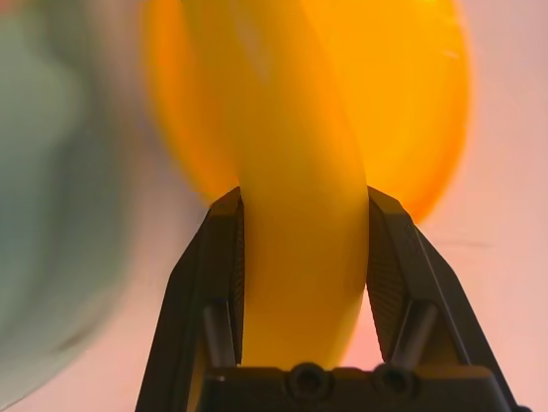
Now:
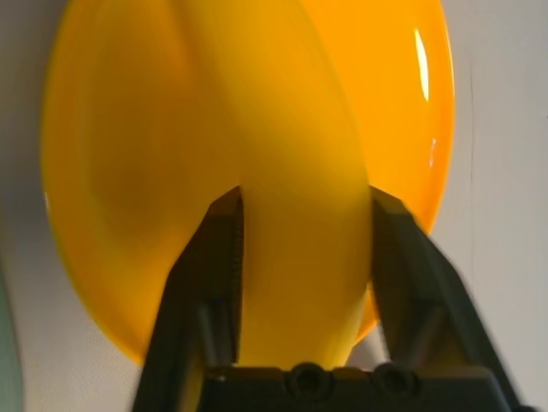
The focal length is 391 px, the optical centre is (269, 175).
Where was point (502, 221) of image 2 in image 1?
out of view
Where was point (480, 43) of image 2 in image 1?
out of view
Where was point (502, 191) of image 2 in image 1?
out of view
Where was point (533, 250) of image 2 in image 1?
out of view
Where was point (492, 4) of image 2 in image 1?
out of view
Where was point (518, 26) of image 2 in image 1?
out of view
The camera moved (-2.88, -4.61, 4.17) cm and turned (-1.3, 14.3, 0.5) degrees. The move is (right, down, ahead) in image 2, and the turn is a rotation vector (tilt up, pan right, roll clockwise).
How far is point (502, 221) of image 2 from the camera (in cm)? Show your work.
In image 1: out of view, so can't triangulate
Depth: about 34.1 cm
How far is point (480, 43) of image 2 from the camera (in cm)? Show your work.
In image 1: out of view, so can't triangulate
Depth: about 30.3 cm
